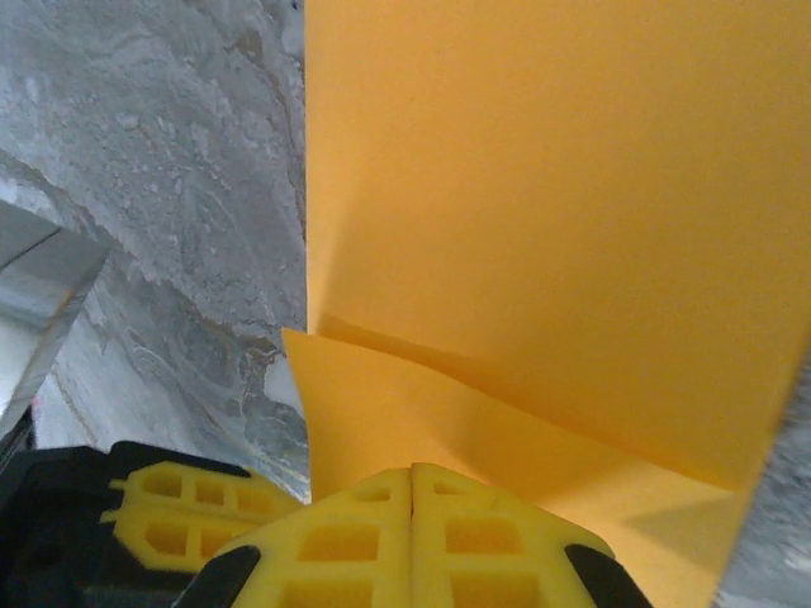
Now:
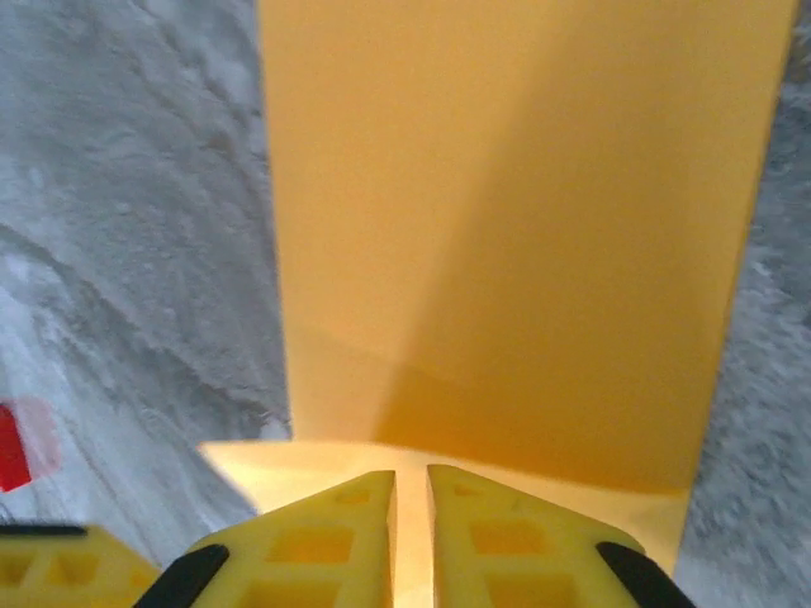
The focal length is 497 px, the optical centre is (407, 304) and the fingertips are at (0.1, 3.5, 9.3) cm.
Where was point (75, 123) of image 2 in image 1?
[80, 24]
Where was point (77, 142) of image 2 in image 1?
[82, 47]
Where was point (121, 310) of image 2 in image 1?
[117, 239]
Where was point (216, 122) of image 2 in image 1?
[246, 18]
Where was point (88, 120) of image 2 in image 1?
[94, 21]
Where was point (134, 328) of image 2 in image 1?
[132, 259]
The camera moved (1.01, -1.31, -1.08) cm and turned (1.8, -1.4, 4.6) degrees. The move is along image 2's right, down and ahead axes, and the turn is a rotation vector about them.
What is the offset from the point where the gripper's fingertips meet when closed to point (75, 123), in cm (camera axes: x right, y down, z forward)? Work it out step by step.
Same point in image 1: (80, 24)
Lens distortion: small
Without the rotation = (80, 24) rotated by (-1.8, 1.4, -4.6) degrees = (82, 74)
Parallax in y = 74 - 123 = -49 px
Pixels from centre = 74 - 304 = -230 px
Depth = (focal length · move down - pixels from centre · move ahead) / parallax = (497 · (-1.31) - (-230) · (-1.08)) / (-49) = (-651.07 - 248.4) / (-49) = -899.47 / (-49) = 18.4 cm
Right of the camera ≈ -12.5 cm
Down from the camera ≈ -6.8 cm
Offset = (right, down, depth) - fingertips = (-12.5, -6.8, 18.4) - (0.1, 3.5, 9.3) = (-12.6, -10.3, 9.1) cm
Between the fingers? no
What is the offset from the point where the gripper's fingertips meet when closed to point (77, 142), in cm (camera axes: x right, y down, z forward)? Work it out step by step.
Same point in image 1: (82, 47)
Lens distortion: small
Without the rotation = (82, 47) rotated by (-1.8, 1.4, -4.6) degrees = (85, 96)
Parallax in y = 96 - 142 = -46 px
Pixels from centre = 96 - 304 = -208 px
Depth = (focal length · move down - pixels from centre · move ahead) / parallax = (497 · (-1.31) - (-208) · (-1.08)) / (-46) = (-651.07 - 224.64) / (-46) = -875.71 / (-46) = 19.0 cm
Right of the camera ≈ -12.8 cm
Down from the camera ≈ -6.3 cm
Offset = (right, down, depth) - fingertips = (-12.8, -6.3, 19.0) - (0.1, 3.5, 9.3) = (-12.9, -9.8, 9.7) cm
Between the fingers? no
